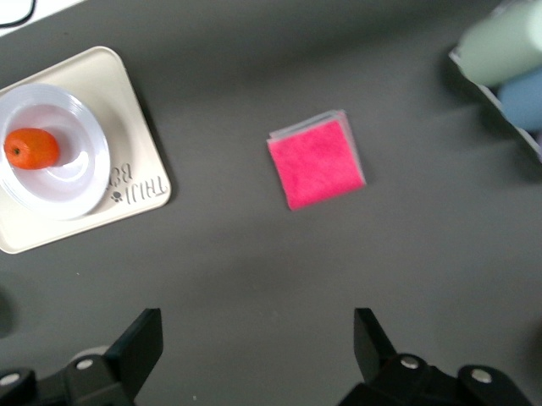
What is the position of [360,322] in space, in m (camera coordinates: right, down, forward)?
(0.036, 0.050, 0.136)

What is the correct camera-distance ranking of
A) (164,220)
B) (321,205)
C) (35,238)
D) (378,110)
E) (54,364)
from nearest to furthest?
(378,110) → (321,205) → (164,220) → (35,238) → (54,364)

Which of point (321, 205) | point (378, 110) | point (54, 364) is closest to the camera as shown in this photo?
point (378, 110)

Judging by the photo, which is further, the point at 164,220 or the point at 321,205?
the point at 164,220

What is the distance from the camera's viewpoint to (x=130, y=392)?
121 mm

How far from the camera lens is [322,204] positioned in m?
0.523

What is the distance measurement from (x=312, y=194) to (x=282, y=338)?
0.274 meters

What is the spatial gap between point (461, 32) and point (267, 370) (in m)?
0.631

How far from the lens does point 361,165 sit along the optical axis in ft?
1.640

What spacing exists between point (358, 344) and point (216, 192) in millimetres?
431

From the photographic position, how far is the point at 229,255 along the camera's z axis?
22.31 inches

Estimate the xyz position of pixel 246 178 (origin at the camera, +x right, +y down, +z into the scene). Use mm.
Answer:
(-45, -42, 531)

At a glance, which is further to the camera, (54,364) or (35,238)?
(54,364)

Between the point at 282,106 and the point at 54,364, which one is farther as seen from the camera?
the point at 54,364

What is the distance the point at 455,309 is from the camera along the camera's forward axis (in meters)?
0.529

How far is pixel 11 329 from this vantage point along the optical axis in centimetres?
68.1

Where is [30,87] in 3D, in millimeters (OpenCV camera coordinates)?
(-408, -196, 545)

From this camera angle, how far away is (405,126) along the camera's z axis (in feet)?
1.570

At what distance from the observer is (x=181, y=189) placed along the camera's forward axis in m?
0.553

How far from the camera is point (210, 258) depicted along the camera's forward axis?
22.59 inches

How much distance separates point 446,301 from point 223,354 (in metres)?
0.405

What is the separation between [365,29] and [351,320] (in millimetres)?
460

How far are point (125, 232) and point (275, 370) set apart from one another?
375 mm
